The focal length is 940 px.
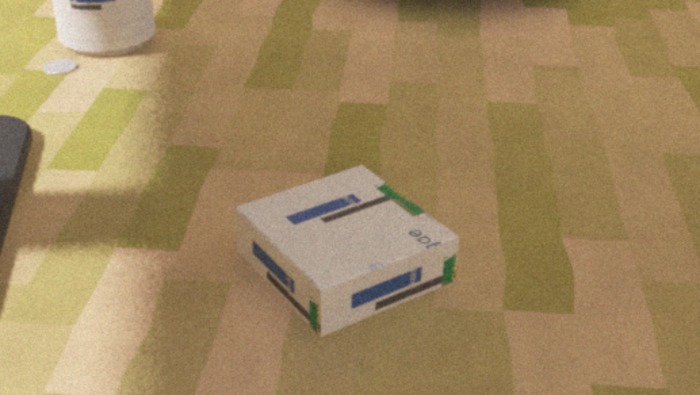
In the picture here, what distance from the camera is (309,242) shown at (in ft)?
1.48

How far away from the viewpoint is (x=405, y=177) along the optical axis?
55.7cm

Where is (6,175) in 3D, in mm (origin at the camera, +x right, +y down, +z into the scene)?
(-199, -13, 534)

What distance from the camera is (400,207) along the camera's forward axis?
0.48m

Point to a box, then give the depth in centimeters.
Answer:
(345,248), 44.7 centimeters

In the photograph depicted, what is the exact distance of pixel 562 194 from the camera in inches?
21.45

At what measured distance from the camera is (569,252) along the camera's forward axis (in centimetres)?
49.7

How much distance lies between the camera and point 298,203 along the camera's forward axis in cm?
48.0

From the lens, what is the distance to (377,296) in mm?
444

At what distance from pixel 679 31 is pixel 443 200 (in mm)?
320

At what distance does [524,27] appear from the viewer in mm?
754

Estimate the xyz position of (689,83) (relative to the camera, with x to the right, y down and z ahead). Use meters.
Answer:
(0.234, -0.079, 0.671)
